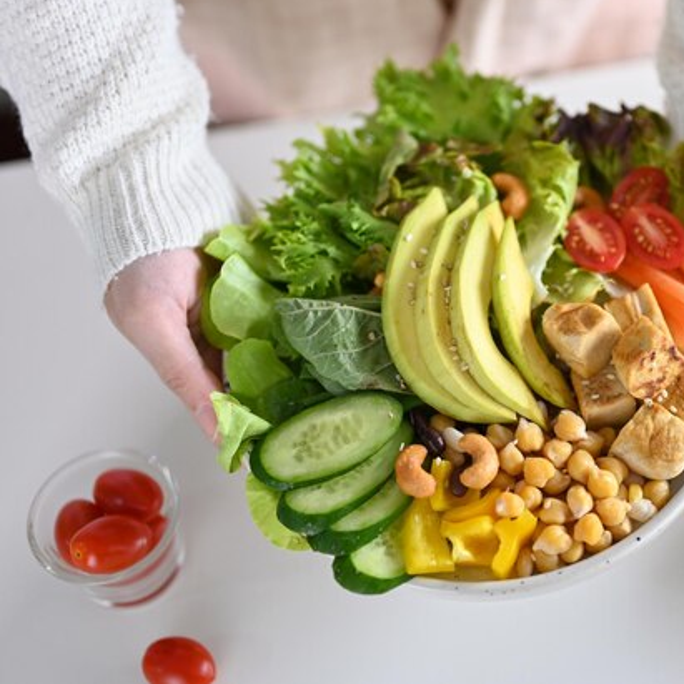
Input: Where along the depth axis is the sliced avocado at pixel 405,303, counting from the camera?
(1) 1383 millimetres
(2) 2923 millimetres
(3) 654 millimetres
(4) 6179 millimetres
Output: 3
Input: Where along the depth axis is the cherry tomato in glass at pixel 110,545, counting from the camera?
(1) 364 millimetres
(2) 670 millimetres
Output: 2
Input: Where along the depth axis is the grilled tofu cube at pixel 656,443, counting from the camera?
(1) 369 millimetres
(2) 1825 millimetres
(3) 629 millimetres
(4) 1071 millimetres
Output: 3
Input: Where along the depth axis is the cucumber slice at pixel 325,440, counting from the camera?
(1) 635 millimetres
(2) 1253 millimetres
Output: 1
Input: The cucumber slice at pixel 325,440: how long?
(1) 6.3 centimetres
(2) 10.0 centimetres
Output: 1
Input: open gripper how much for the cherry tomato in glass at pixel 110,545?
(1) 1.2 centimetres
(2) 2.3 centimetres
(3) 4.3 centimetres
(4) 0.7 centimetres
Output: 2
